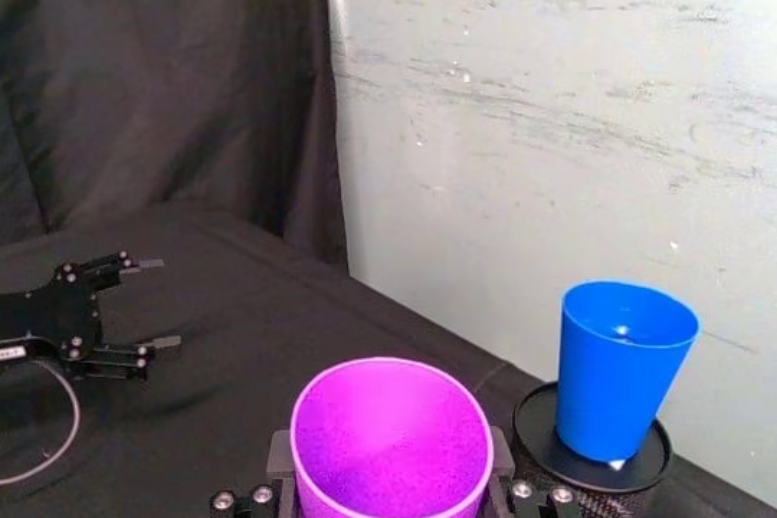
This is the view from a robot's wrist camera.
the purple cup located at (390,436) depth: 17.0 cm
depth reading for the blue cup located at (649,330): 30.2 cm
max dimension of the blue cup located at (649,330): 9.2 cm
